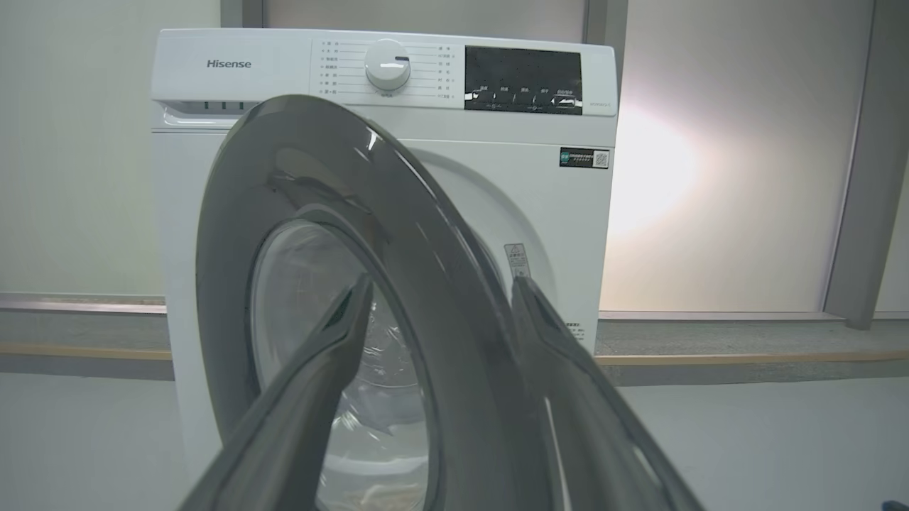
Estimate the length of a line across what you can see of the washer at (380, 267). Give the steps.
True span ≈ 56.9 cm
Edges: (162, 260), (601, 276)
Span in the image = sqrt((601 - 162)^2 + (276 - 260)^2) = 439 px
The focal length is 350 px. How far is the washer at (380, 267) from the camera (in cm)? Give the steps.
Depth = focal length * true span / span in the image = 350 * 56.9 / 439 = 45.4 cm
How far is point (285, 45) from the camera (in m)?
0.39
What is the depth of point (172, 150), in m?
0.40
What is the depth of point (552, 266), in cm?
48.0
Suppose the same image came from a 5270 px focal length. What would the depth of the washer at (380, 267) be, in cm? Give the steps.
Depth = focal length * true span / span in the image = 5270 * 56.9 / 439 = 683.1 cm
